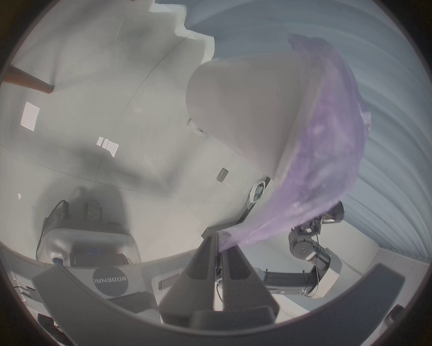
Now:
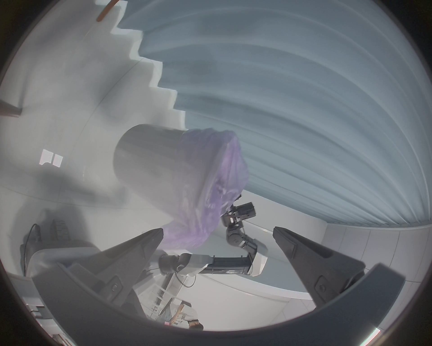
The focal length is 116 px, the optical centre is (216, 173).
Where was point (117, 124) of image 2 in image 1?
[167, 103]
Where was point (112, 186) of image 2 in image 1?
[159, 172]
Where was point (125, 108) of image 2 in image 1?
[176, 86]
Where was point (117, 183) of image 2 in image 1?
[165, 170]
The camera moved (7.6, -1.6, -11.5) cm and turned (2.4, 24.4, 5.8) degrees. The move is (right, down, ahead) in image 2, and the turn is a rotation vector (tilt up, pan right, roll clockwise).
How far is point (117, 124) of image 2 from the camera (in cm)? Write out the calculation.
In image 1: (167, 103)
Lens distortion: too large to triangulate
Depth ≈ 42.2 cm
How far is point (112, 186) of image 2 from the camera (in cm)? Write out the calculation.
In image 1: (159, 172)
Lens distortion: too large to triangulate
Depth ≈ 50.5 cm
